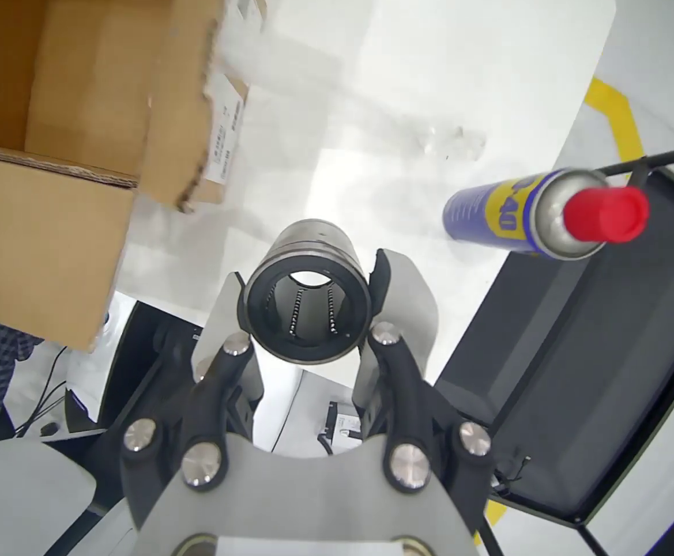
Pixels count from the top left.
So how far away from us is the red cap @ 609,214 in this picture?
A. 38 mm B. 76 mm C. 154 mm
C
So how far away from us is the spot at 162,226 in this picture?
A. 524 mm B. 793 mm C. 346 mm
C
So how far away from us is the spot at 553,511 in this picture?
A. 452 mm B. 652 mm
B
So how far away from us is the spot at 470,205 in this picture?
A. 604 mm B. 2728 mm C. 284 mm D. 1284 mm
C
